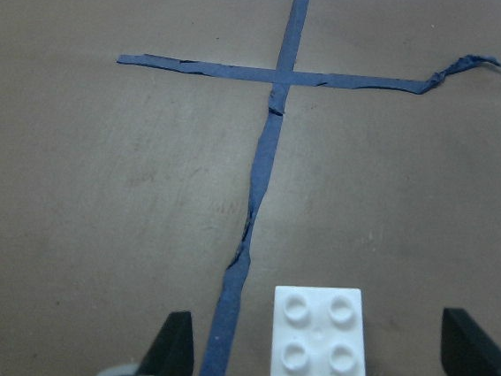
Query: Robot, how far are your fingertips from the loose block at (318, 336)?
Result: 16 millimeters.
